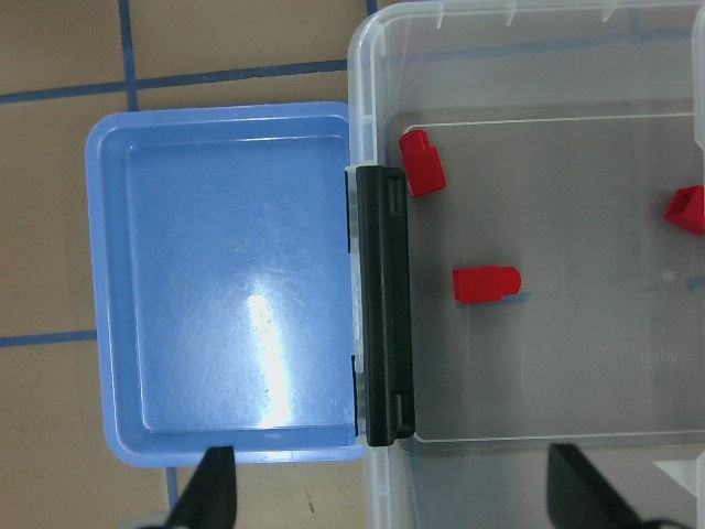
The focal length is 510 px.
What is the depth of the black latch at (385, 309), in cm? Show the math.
True size ≈ 17.6 cm
Endpoints: (380, 167), (390, 444)
Size in pixels = √((390 - 380)² + (444 - 167)²) = 277 px
Distance from the camera = focal length · true size / size in pixels = 510 · 17.6 / 277 = 32.4 cm
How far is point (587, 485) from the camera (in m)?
0.121
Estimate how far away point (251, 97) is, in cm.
49.3
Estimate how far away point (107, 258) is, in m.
0.477
